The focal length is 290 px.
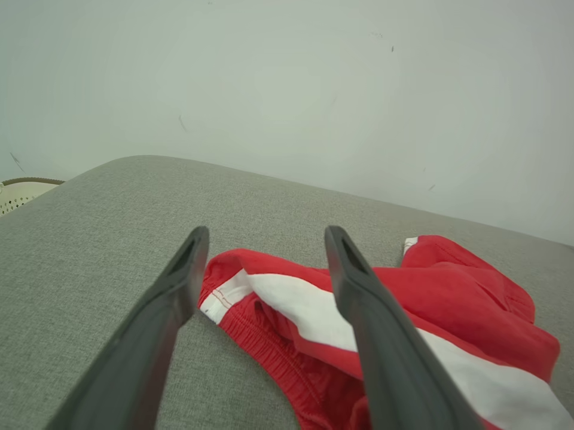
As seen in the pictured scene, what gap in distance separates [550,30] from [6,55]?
1057mm

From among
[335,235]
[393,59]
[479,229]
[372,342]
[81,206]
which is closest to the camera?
[372,342]

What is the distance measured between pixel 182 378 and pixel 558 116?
0.745 m

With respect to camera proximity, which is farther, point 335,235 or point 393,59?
point 393,59

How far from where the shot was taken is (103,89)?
563 millimetres

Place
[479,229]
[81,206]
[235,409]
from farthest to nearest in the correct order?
[479,229], [81,206], [235,409]

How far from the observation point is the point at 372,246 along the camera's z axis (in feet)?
1.060

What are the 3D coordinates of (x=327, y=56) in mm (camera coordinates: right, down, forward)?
(73, -290, 526)

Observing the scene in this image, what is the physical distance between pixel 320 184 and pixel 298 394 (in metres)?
0.498

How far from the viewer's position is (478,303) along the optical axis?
0.193 meters

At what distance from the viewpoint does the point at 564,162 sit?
0.596 meters

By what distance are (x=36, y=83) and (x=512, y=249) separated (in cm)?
92.7

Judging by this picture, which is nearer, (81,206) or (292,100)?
(81,206)

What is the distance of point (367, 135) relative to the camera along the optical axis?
23.08 inches

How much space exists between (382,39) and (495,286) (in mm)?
465

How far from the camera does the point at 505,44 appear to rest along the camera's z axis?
0.507 meters

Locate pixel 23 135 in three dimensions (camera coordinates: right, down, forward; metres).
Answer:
(-0.624, -0.188, 0.611)

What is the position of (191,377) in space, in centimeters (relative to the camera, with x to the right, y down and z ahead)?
(-5.9, 9.9, 17.3)

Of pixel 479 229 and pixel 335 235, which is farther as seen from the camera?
pixel 479 229

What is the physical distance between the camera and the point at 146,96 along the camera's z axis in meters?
0.567

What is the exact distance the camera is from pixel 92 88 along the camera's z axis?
56.3 cm

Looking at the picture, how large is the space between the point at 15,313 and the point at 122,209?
14.0cm

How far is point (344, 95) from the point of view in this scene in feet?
1.820
